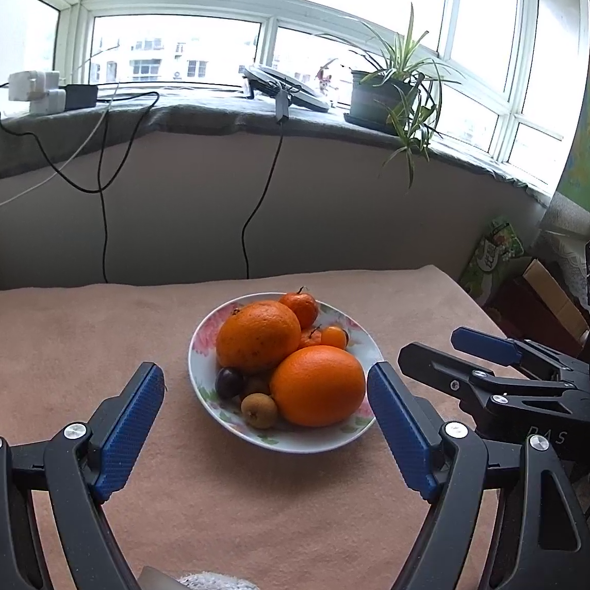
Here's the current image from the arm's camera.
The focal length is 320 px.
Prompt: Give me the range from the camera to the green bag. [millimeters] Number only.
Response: 720

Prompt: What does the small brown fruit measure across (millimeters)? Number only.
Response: 26

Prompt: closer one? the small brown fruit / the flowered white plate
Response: small brown fruit

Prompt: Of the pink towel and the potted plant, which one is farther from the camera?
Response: potted plant

